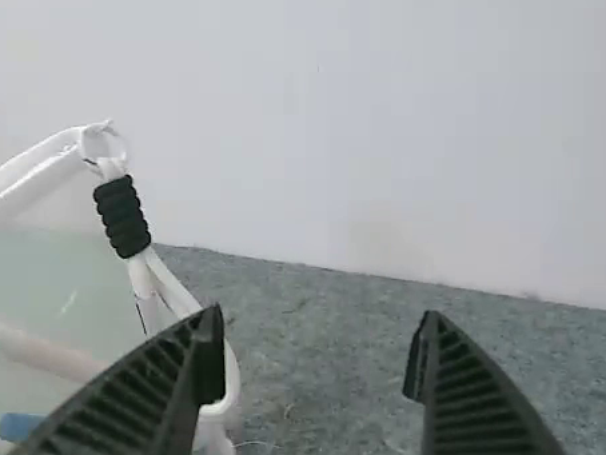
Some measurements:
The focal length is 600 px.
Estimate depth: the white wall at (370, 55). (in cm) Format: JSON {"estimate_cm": 43.8}
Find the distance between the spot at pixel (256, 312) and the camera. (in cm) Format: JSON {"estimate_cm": 46.7}
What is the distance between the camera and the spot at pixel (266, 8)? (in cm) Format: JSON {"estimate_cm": 44.4}
